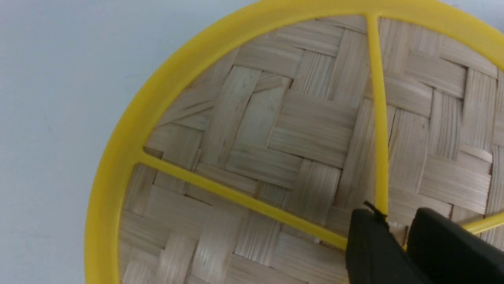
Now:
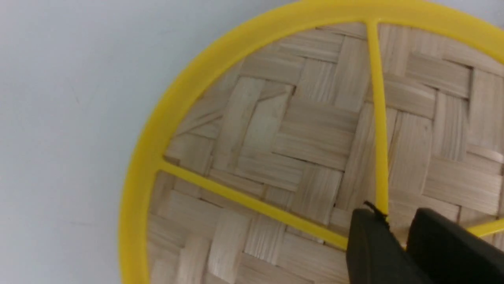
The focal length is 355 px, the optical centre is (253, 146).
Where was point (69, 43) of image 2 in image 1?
[50, 81]
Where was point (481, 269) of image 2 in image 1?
on the gripper
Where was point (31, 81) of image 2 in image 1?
[15, 111]
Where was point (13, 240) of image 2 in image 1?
out of view
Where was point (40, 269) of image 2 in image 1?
[17, 270]
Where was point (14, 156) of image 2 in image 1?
out of view
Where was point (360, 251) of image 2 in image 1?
on the gripper
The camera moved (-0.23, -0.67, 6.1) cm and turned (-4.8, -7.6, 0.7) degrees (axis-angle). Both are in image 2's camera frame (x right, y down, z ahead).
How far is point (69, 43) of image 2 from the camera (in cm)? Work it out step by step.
Same point in image 1: (50, 81)
Lens distortion: small
With the camera's turn undone = (50, 81) rotated by (4.8, 7.6, -0.7) degrees = (105, 57)
Shift in x = 105 - 69 = 36 px
Pixels from centre = 105 - 253 = -148 px
Depth = (focal length * move right - pixels from centre * move ahead) / shift = (355 * (-0.23) - (-148) * 6.1) / 36 = (-81.65 - (-902.8)) / 36 = 821.15 / 36 = 22.8 cm
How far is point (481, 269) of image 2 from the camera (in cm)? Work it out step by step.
Same point in image 1: it moves with the camera, so can't triangulate
Depth ≈ 8.5 cm
